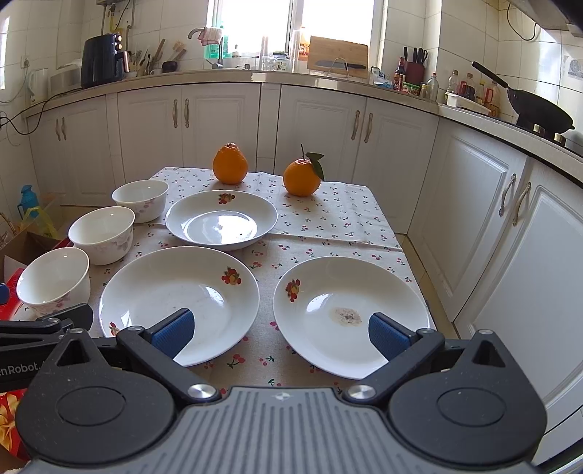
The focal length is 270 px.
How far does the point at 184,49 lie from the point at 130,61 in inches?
14.76

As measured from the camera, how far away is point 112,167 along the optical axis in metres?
1.26

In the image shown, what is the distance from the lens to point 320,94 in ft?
3.38

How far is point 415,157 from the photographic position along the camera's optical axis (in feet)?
3.76

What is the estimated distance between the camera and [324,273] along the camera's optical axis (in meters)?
0.35

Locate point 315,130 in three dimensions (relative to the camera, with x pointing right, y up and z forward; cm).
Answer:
(15.0, 53.6, 113.0)

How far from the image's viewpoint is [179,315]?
117 mm

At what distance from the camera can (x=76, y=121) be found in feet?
3.53

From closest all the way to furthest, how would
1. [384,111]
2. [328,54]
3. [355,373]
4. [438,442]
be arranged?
[438,442]
[355,373]
[384,111]
[328,54]

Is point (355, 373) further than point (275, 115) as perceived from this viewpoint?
No

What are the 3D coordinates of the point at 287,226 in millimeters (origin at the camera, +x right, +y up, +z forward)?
(9, 43, 478)

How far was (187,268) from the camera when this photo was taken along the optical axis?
0.34 meters

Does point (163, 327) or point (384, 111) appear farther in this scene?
point (384, 111)

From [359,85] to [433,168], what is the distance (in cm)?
52.6

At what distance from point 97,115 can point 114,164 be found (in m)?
0.31

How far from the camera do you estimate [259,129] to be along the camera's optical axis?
1142mm

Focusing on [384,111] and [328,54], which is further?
[328,54]

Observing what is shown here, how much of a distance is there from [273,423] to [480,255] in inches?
38.63

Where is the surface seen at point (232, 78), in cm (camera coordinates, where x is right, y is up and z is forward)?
(-21.0, 72.9, 97.6)

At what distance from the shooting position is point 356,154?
3.859 feet

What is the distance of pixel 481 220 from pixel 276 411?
0.99 metres

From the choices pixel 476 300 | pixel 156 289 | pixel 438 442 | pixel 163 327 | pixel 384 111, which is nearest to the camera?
pixel 438 442

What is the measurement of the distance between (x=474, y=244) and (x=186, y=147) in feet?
4.29
